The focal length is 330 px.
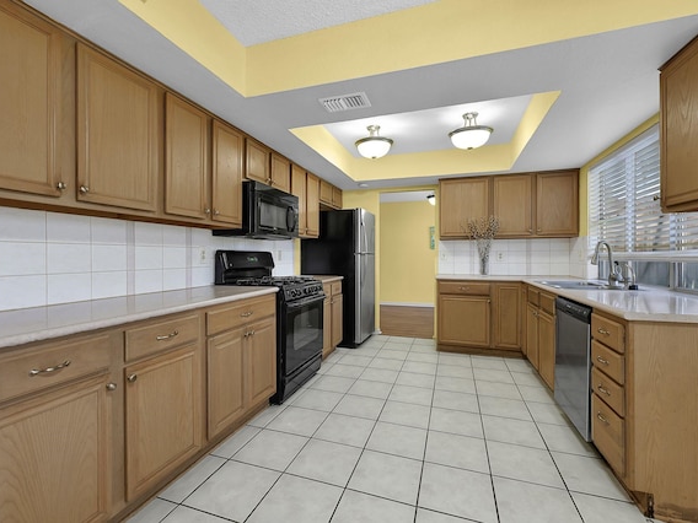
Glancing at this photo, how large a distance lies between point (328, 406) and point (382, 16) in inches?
102

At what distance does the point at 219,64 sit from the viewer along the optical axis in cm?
187

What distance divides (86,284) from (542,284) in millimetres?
3419

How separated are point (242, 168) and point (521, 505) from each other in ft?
9.10

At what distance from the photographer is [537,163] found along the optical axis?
3.62 m

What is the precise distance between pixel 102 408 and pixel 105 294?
82cm

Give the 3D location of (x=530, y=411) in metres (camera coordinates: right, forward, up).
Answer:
(1.34, 2.46, -1.11)

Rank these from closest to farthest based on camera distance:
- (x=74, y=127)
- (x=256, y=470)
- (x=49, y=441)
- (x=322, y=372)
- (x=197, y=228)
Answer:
1. (x=49, y=441)
2. (x=74, y=127)
3. (x=256, y=470)
4. (x=197, y=228)
5. (x=322, y=372)

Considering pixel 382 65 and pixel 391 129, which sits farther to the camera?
pixel 391 129

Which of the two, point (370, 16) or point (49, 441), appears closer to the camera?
point (49, 441)

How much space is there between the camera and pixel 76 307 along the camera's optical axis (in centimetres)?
155

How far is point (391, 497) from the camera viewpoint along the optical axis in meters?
1.58

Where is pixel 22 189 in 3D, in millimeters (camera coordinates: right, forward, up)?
(-1302, 1285, 286)

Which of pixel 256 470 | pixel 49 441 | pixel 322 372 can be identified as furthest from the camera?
pixel 322 372

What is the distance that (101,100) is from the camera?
1574mm

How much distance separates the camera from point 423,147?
13.0ft

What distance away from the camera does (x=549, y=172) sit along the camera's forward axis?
3951 millimetres

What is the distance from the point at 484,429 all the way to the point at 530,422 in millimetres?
357

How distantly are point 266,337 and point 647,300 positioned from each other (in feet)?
7.98

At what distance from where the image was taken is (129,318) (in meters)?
1.36

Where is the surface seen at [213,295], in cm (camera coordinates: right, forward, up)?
(-87, 207, -21)

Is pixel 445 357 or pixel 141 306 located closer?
pixel 141 306

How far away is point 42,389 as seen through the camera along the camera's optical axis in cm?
108
